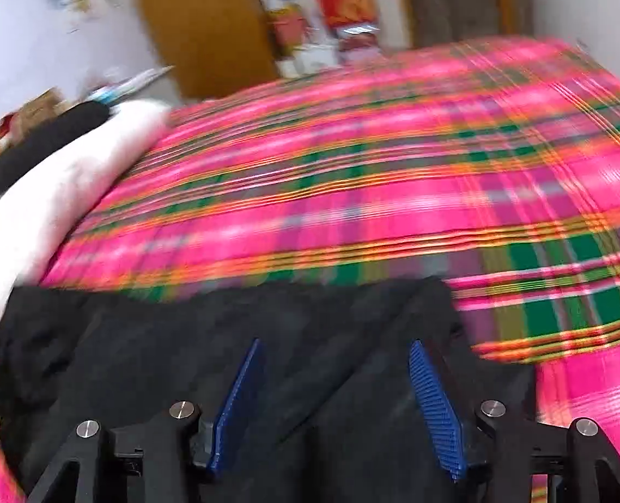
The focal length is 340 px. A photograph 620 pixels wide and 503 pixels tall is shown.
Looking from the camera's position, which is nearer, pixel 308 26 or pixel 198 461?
pixel 198 461

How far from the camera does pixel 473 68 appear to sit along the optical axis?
0.656m

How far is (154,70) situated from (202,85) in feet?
2.461

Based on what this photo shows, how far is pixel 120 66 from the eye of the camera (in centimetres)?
151.9

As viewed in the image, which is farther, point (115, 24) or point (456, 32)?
point (456, 32)

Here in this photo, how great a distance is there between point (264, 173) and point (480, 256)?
1.350 ft

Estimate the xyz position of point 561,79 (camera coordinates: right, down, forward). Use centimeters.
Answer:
(50.8, -36.3, 47.6)

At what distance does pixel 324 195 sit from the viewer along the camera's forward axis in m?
0.481

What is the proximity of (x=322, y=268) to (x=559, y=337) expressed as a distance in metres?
0.262

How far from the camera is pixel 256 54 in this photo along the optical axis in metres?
1.918

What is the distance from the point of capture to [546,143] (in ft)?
1.282

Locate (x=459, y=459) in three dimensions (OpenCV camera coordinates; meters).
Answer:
(0.032, 0.046, 0.058)

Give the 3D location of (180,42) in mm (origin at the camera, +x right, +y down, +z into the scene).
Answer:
(-915, -1427, 1849)

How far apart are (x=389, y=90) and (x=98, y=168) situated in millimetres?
805

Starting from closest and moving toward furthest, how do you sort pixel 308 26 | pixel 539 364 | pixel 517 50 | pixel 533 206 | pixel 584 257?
pixel 539 364 < pixel 584 257 < pixel 533 206 < pixel 517 50 < pixel 308 26

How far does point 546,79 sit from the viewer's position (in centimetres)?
50.1

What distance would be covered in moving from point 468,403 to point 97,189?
39.70 inches

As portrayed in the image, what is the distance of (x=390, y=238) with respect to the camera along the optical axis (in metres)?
0.379

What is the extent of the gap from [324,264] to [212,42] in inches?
84.56

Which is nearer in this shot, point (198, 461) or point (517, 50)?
point (198, 461)

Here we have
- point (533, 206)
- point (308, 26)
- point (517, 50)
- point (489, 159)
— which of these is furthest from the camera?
point (308, 26)

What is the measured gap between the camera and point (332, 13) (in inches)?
75.83

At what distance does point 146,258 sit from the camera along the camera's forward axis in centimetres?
52.4
